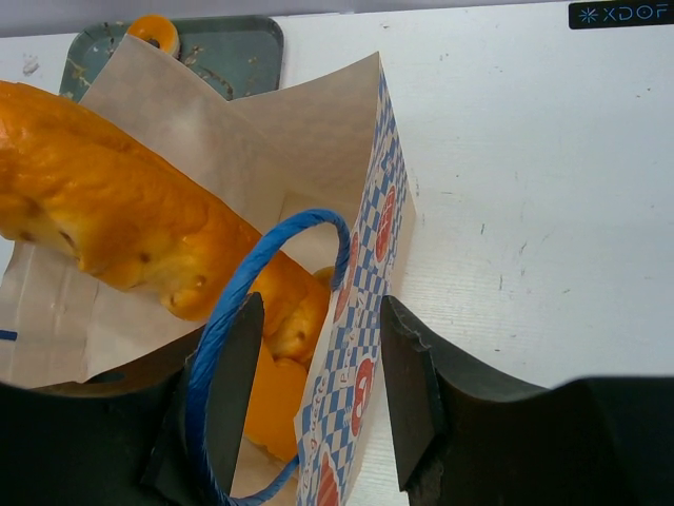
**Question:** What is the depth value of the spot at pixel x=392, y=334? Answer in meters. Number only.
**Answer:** 0.118

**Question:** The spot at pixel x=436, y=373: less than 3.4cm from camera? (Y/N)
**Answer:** N.

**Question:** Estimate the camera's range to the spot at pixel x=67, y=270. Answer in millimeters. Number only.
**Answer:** 251

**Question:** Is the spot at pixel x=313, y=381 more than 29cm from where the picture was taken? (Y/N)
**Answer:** N.

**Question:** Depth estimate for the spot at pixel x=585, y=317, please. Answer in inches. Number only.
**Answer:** 16.1

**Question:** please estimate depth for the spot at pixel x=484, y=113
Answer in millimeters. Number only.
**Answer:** 463

